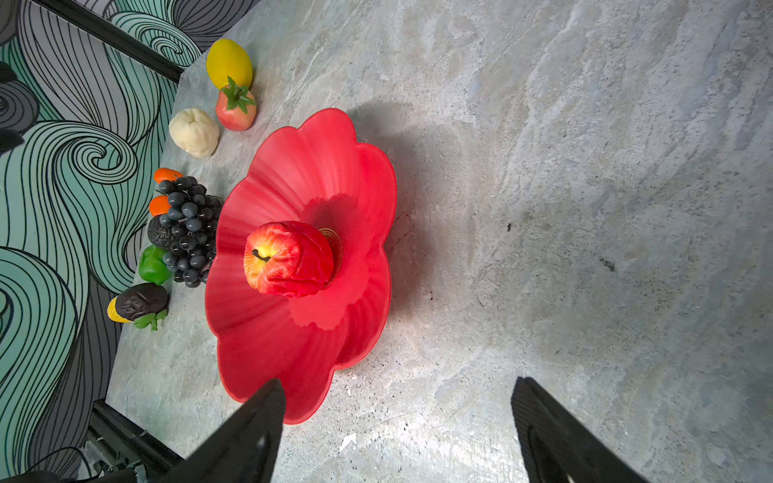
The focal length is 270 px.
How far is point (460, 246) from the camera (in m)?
0.21
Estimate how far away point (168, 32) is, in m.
0.62
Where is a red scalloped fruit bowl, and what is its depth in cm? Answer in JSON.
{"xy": [320, 178], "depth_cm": 29.6}
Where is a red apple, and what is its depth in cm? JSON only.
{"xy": [288, 254], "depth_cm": 22.3}
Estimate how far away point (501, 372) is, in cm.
17.9
